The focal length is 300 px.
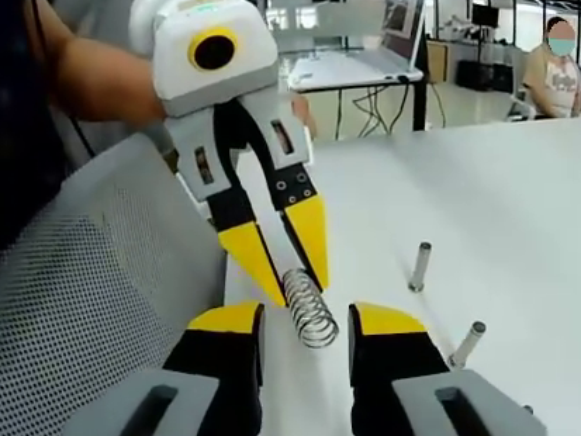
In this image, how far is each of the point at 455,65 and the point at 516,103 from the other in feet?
9.588

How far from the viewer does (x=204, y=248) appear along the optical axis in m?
0.332

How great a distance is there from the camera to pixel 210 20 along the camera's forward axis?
119 mm

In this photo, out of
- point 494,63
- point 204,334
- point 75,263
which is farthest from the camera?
point 494,63

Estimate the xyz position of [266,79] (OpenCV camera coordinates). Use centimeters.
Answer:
(-1.5, -8.4, 16.8)

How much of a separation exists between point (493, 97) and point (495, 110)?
0.782 m

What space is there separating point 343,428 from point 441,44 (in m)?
5.140

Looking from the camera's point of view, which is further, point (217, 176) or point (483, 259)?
point (483, 259)

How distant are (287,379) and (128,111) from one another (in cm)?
29.9

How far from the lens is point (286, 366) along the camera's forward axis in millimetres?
233

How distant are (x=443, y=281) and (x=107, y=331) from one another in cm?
31.3

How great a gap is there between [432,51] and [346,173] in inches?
187.04

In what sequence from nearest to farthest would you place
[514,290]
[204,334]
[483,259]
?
[204,334] → [514,290] → [483,259]

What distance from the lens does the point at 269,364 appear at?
0.773 feet

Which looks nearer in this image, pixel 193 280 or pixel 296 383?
pixel 296 383

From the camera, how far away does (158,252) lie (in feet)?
0.866

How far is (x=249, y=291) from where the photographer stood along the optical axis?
30.8cm

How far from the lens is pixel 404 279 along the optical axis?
0.296 meters

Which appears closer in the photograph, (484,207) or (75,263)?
(75,263)

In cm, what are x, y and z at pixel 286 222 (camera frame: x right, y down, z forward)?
(-0.2, 0.3, 15.8)

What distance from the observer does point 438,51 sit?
3800 mm

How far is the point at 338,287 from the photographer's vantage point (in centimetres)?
30.1

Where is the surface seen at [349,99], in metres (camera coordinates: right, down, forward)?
(0.188, -0.374, 0.878)
